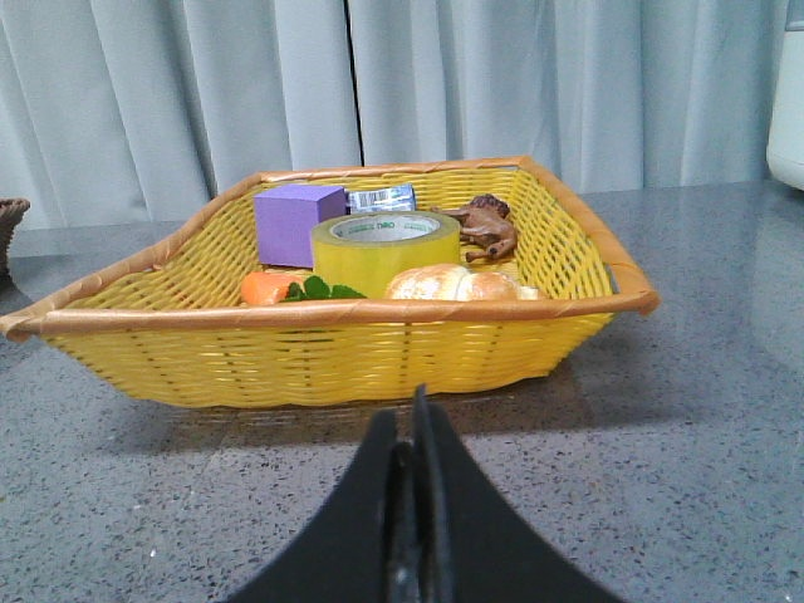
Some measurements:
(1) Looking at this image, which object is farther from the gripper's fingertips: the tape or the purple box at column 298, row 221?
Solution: The purple box
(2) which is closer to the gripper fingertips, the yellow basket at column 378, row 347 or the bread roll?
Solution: The yellow basket
